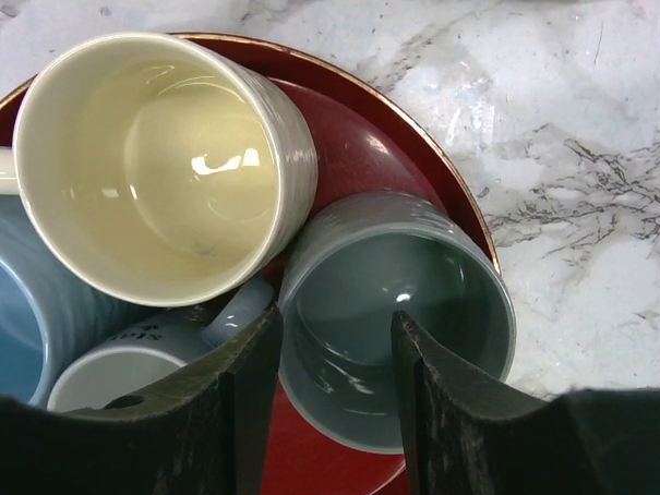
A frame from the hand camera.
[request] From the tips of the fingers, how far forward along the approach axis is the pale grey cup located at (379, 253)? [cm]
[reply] 6.4 cm
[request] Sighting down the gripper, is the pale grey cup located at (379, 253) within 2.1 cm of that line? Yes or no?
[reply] No
